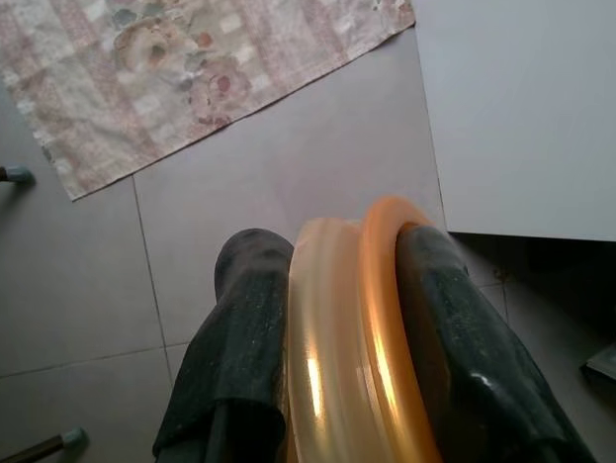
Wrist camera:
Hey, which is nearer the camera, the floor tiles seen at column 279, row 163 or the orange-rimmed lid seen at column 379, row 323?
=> The orange-rimmed lid is closer to the camera.
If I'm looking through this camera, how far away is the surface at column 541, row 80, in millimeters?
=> It's roughly 393 millimeters from the lens.
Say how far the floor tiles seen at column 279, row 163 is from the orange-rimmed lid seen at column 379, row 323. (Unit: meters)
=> Around 0.600 meters, point to point.
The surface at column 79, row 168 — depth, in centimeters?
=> Estimated at 63.3 centimeters.
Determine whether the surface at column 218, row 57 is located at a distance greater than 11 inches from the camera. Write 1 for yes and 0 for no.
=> 1
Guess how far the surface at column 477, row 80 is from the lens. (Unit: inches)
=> Close to 20.0 inches.
